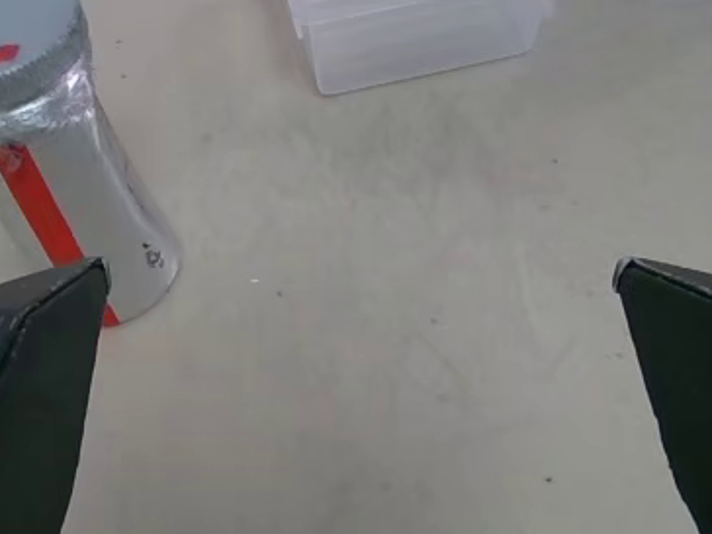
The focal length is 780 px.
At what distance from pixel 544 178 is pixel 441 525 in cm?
12.9

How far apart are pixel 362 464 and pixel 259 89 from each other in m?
0.17

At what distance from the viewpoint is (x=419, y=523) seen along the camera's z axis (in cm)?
20.8

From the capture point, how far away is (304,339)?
0.804 ft

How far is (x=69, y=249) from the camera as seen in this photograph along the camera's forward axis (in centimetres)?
22.1

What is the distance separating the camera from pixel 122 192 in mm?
225

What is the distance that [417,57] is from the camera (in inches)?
12.29

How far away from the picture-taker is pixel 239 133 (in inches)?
11.80

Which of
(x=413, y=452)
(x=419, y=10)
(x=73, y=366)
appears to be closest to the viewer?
(x=73, y=366)

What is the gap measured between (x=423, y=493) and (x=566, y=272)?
87 mm

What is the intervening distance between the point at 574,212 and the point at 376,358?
87mm

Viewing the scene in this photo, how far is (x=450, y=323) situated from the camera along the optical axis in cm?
24.5

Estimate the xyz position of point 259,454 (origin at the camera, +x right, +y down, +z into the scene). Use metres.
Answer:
(-0.028, 0.055, 0.223)

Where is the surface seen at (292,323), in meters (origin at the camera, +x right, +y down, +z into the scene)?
(-0.021, 0.018, 0.249)

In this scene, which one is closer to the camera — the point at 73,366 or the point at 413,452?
the point at 73,366

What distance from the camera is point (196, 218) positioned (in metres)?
0.28
